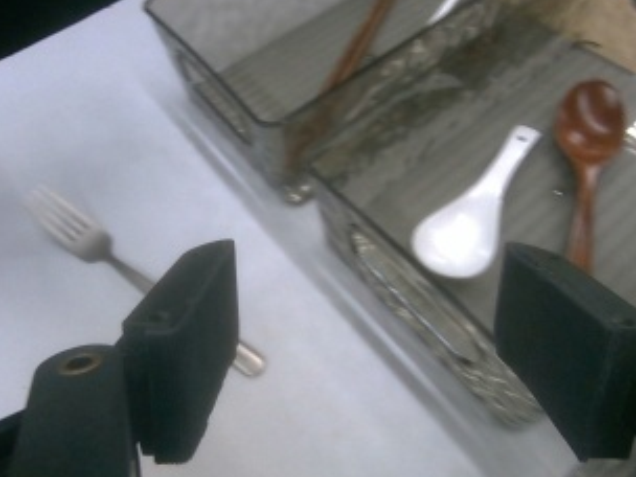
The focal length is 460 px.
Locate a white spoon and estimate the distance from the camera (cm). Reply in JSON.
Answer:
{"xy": [467, 226], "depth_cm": 25.3}

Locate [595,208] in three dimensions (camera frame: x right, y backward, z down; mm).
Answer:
(166, -269, -18)

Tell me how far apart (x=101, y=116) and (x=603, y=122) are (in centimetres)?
35.7

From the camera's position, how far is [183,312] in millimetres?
70

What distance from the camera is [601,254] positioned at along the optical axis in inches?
10.01

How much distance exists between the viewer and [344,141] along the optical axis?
26.7 centimetres

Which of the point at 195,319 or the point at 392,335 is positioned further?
the point at 392,335

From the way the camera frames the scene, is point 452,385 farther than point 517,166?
No

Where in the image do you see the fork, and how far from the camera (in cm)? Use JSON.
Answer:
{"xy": [93, 245], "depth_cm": 29.8}

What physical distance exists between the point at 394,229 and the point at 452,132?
8.5cm

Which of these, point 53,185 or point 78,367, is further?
point 53,185

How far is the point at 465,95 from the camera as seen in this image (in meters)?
0.32

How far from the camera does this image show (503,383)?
18.5 cm

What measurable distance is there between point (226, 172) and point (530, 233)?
20.0 cm

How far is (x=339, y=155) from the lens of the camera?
0.894 feet

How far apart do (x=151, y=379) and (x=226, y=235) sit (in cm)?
22.9

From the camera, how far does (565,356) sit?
77mm

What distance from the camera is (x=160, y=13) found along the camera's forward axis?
0.31m

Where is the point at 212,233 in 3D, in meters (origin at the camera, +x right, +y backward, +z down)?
(-0.068, -0.295, -0.003)

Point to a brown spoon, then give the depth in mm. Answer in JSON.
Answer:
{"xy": [588, 137], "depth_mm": 272}
